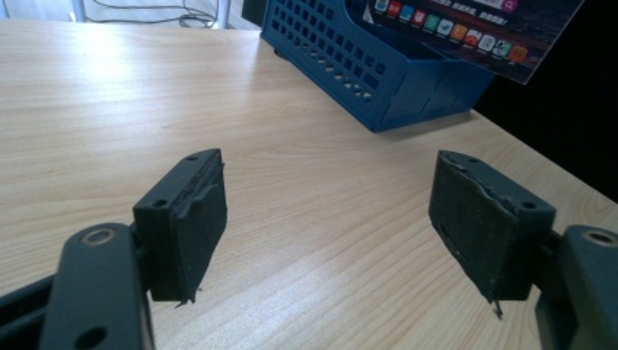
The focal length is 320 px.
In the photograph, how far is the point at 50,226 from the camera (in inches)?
7.01

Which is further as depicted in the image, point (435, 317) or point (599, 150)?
point (599, 150)

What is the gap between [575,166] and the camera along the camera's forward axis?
0.537 m

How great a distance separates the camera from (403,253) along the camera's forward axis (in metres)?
0.242

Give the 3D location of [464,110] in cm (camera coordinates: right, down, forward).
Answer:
(24.5, -10.3, 49.9)

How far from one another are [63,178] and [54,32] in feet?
0.722

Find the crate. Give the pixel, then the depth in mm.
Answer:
(365,66), 357 mm

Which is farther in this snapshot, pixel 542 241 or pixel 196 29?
pixel 196 29

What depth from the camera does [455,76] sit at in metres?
0.396

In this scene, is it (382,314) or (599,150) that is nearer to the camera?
(382,314)

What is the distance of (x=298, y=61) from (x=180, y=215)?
0.401 meters

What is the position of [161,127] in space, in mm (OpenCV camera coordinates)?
(-125, -40, 267)

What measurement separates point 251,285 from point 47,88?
0.241 m

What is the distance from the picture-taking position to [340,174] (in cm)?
29.2

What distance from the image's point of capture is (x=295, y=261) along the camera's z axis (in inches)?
8.22

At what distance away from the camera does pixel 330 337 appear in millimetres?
179

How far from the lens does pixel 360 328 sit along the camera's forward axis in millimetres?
187

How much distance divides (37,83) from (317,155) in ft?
0.802
